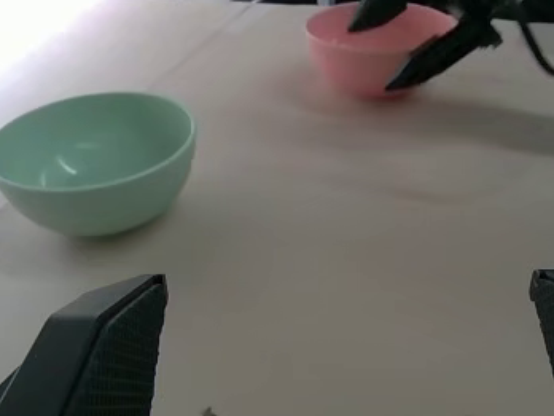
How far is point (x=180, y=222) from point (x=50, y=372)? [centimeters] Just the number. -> 32.7
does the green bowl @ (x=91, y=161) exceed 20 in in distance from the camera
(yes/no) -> No.
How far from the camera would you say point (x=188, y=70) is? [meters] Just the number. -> 0.620
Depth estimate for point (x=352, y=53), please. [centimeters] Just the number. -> 50.7
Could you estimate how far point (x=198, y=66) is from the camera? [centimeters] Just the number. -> 62.5
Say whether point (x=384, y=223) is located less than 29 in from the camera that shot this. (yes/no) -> Yes.
